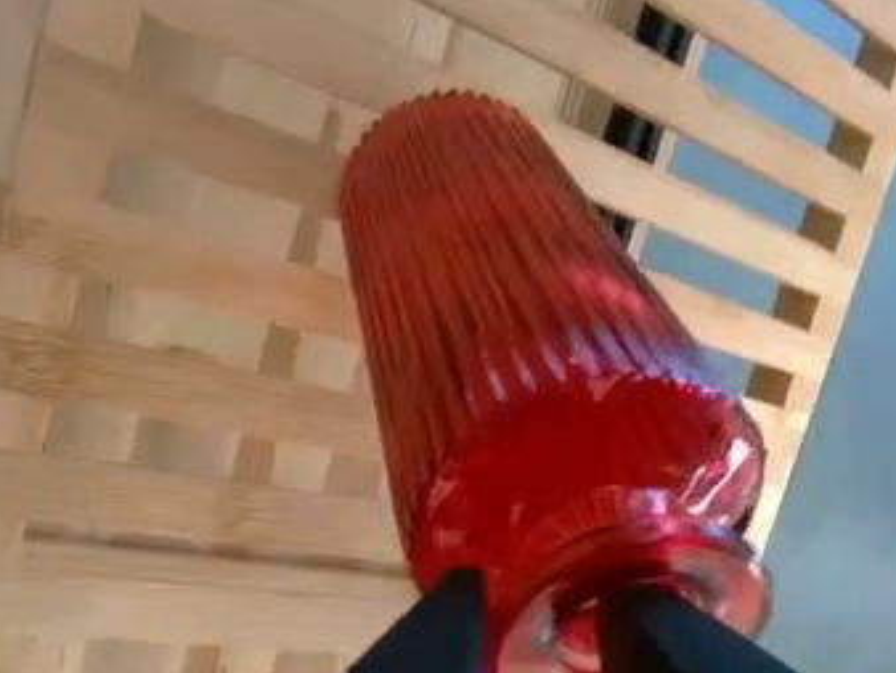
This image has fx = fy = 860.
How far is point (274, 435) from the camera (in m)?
0.206
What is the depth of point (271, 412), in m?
0.204
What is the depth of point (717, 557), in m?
0.099
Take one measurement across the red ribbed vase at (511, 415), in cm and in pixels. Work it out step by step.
Actual size ~ 4.8 cm
Opposite edges: (393, 505), (662, 303)
Apparent size = sqrt((662 - 393)**2 + (505 - 303)**2) = 336 px
